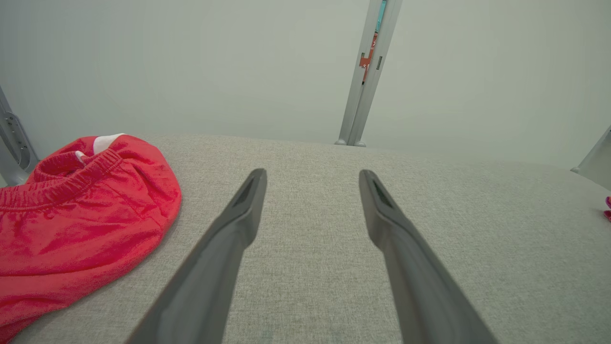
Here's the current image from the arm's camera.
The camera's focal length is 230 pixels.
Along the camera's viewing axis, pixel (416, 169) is 38.6 centimetres out.
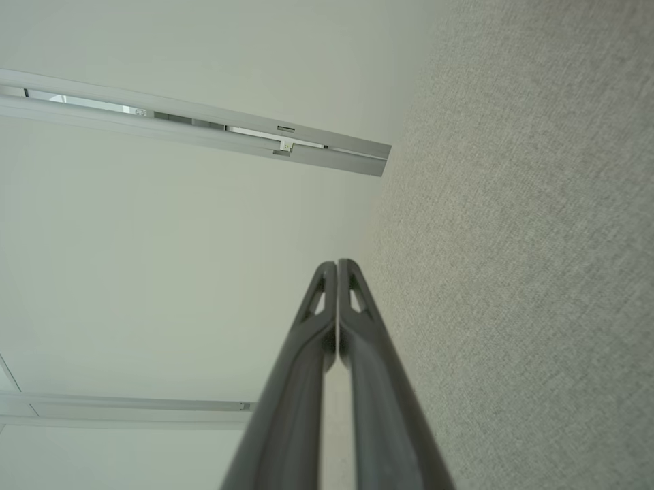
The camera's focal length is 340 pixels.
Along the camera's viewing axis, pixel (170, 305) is 93.9 centimetres out.
